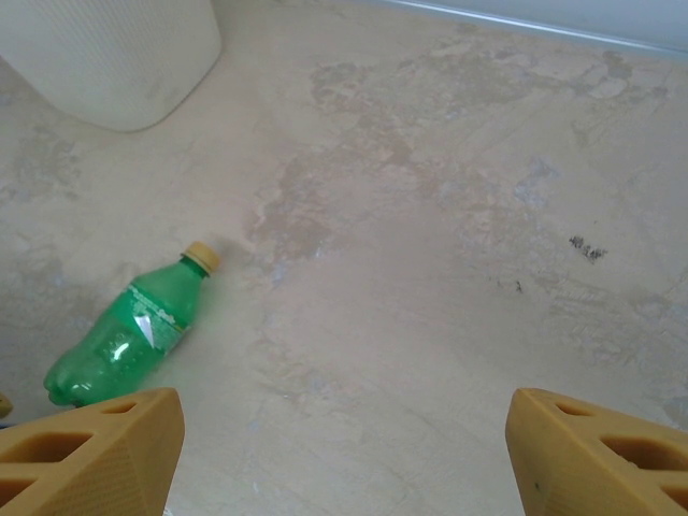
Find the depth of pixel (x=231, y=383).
35.5 cm
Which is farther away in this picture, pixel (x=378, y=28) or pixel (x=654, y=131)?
pixel (x=378, y=28)
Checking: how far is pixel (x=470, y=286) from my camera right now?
37.2 cm
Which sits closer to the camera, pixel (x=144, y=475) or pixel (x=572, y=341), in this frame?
pixel (x=144, y=475)
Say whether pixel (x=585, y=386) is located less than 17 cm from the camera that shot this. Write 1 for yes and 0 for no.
0
